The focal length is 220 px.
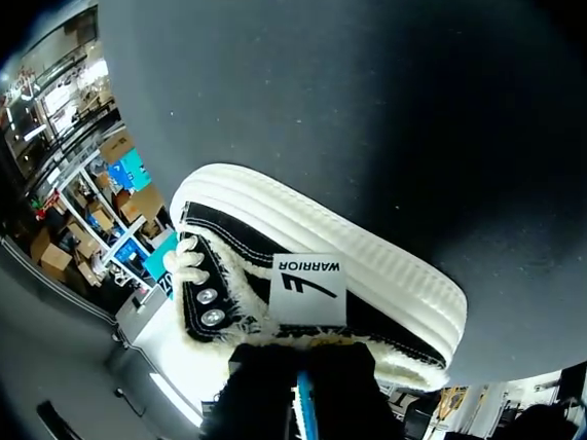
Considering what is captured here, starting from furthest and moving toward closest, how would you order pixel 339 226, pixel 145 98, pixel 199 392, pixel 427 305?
1. pixel 199 392
2. pixel 145 98
3. pixel 339 226
4. pixel 427 305

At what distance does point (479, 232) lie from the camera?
0.212 feet

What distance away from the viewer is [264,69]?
0.263ft

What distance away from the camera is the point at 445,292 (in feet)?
0.265

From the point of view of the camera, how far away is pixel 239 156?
5.52 inches

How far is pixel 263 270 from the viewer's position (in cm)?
11.2

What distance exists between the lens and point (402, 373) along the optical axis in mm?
76

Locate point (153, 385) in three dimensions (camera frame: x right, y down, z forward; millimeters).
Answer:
(-2192, 2439, 2042)

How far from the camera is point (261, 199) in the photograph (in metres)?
0.128

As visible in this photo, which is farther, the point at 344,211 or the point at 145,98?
the point at 145,98

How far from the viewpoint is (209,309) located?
10.4 centimetres

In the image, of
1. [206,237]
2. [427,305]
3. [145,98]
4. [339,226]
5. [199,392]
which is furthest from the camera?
[199,392]

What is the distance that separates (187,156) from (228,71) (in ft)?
0.415

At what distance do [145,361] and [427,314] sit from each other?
388.4 centimetres

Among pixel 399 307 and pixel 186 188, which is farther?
pixel 186 188

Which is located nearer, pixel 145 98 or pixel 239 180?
pixel 239 180

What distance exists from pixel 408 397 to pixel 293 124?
2.856m

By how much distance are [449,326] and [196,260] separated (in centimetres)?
14.9

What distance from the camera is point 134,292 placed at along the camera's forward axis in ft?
8.990

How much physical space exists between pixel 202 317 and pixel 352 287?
0.263 ft

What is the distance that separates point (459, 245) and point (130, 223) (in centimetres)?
304.8

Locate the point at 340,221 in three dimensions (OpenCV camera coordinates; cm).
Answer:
(2.5, 0.1, 11.2)

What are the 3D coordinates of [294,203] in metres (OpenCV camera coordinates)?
(0.001, -0.010, 0.123)
